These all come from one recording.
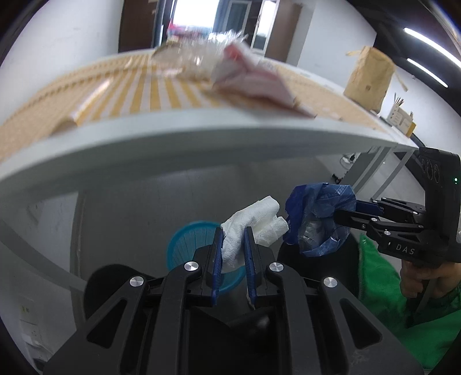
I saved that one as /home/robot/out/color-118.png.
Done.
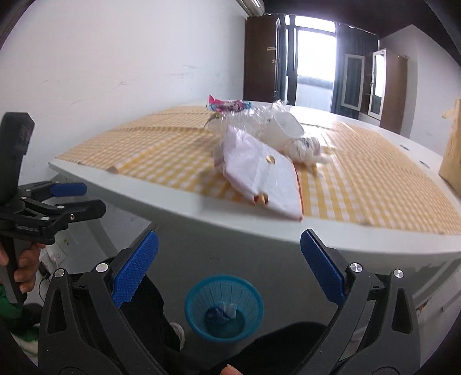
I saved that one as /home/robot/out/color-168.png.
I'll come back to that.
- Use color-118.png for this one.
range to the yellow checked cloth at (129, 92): 0.17 m.
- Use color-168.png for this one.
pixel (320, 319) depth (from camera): 0.58 m.
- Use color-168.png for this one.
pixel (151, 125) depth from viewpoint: 0.56 m.
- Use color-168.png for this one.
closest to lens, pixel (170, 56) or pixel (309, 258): Pixel (309, 258).
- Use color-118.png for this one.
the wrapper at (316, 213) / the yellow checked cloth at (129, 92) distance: 0.27 m.
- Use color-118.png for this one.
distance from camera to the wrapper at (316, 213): 0.18 m.
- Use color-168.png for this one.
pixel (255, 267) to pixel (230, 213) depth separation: 0.70 m.
